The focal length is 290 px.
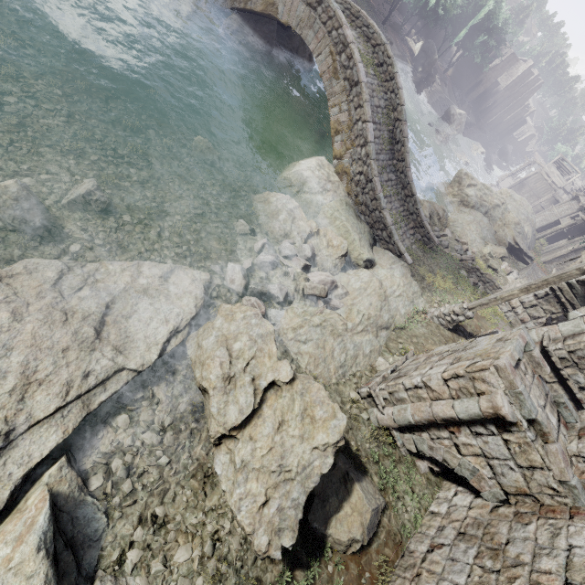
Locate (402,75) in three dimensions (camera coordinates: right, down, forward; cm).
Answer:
(1432, -2823, 3803)

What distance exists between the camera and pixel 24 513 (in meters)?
3.75

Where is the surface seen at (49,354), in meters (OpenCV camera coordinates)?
(-4.05, 1.03, 4.88)

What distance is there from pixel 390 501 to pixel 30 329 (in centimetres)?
776

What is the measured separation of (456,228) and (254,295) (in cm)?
1661

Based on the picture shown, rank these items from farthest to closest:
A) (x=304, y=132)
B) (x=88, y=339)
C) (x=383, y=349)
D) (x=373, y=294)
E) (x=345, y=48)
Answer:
(x=304, y=132) → (x=345, y=48) → (x=373, y=294) → (x=383, y=349) → (x=88, y=339)

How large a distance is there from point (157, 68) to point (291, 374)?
528 inches

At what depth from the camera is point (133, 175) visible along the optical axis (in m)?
8.78

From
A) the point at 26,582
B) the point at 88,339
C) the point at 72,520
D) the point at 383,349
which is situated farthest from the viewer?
the point at 383,349

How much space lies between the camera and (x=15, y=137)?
24.2 ft

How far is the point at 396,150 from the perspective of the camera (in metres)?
15.1

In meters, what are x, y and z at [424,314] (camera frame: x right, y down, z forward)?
(5.30, 0.90, 11.74)

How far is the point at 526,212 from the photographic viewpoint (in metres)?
32.6

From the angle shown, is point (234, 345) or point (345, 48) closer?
point (234, 345)

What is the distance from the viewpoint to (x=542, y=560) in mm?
4574

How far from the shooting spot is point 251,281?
8.88m

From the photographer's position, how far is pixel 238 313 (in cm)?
620

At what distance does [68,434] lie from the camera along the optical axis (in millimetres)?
4547

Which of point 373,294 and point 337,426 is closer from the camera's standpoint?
point 337,426

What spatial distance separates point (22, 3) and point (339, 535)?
17.1 metres

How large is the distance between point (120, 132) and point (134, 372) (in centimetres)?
806

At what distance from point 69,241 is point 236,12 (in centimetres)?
1591
